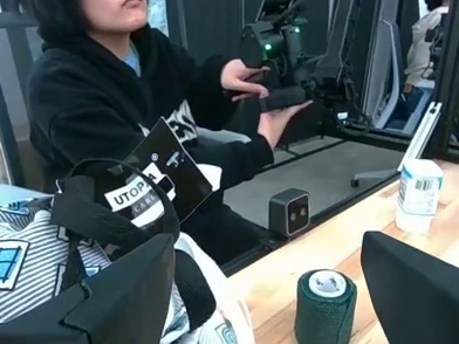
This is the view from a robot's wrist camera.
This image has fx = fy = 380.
### If this shot were displayed unmirrored, unlike a selfie preview, is the black hoodie on the right or left of the green tape roll?
Left

### Of the statements the small white labelled bottle near (420, 184) is nearer or the green tape roll is nearer, regarding closeness to the lens, which one is an error?
The small white labelled bottle is nearer

### With left and right reversed by mistake, which of the green tape roll or the small white labelled bottle near (420, 184) would be picked as 'the one on the left'?
The small white labelled bottle

### If every pixel's x is replaced by image width minus x, does the small white labelled bottle near (420, 184) then sit to the right or left of the black hoodie?
Left

### If a gradient fades the image to black at its top edge, which of the black hoodie or the green tape roll would be dimmed more?
The black hoodie

### Would the small white labelled bottle near (420, 184) lead if the green tape roll and the small white labelled bottle near (420, 184) got reeled in toward the camera together?
No

